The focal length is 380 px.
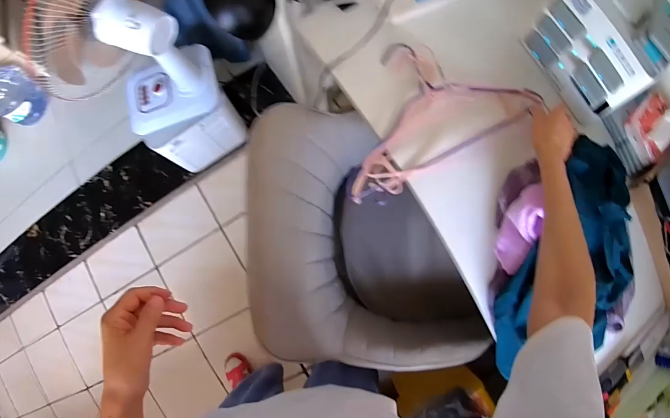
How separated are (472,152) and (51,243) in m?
1.64

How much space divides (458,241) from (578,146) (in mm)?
271

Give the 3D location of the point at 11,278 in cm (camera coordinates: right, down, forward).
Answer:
(-149.3, 35.7, 127.8)

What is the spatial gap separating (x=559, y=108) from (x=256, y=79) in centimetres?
113.9

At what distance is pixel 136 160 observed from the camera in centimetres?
135.7

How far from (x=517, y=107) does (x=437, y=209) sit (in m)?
0.26

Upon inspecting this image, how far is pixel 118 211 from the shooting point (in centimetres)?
132.7

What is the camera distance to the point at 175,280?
4.332 ft

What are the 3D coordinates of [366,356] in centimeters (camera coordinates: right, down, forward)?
(7.0, 28.9, 71.0)

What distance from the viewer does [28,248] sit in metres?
1.30

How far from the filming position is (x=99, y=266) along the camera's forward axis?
130.4cm

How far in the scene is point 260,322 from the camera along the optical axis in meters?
0.54

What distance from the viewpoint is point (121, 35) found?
2.032 ft

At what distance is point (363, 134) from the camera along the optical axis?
2.877 ft

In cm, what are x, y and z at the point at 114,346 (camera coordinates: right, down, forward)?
(-20.4, 13.6, 30.1)

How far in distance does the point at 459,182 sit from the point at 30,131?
69.79 inches

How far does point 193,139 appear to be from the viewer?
3.605 ft

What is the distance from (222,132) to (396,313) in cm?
75.9
